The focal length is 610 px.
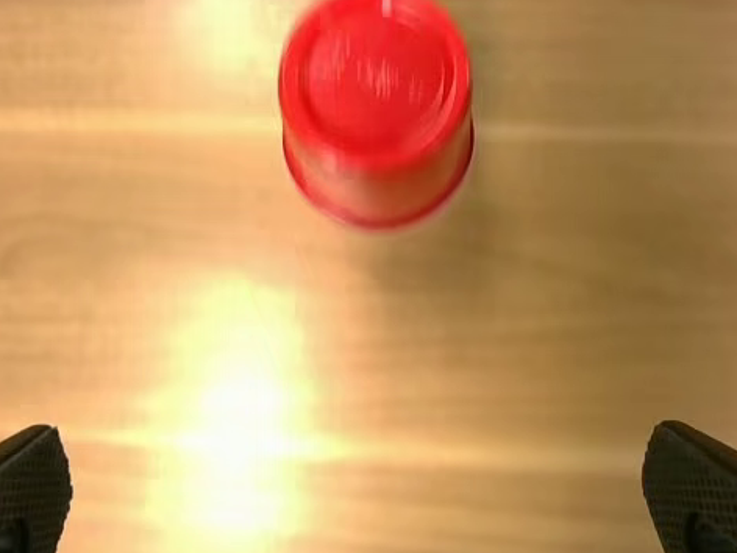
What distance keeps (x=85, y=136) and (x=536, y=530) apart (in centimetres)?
30.5

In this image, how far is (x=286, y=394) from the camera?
313 mm

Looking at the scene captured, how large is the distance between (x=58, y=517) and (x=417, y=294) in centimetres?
23.8

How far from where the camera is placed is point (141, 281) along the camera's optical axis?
310mm

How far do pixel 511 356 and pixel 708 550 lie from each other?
241mm

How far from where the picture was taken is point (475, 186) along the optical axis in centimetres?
30.4

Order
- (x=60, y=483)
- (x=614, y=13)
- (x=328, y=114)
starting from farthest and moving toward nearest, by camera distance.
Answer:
1. (x=614, y=13)
2. (x=328, y=114)
3. (x=60, y=483)

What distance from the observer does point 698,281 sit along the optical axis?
0.305 metres

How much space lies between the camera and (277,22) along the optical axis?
300mm

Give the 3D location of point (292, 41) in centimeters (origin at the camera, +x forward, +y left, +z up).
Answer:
(19.2, 2.4, 7.5)

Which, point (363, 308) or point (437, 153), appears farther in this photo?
point (363, 308)

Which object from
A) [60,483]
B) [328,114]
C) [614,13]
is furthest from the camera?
[614,13]

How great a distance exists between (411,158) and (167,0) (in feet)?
0.612

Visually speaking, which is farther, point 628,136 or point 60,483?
point 628,136

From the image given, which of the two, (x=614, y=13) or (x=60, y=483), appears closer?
(x=60, y=483)

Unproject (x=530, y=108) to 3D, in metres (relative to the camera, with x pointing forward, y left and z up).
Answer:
(0.301, -0.080, 0.083)

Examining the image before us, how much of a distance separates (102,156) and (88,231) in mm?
39

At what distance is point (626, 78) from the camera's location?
29.9 centimetres

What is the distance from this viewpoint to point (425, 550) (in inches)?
12.46

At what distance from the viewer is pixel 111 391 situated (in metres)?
0.314

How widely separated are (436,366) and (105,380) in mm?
171

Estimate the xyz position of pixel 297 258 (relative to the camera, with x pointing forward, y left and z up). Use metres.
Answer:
(0.308, 0.036, 0.009)

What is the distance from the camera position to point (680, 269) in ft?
0.999
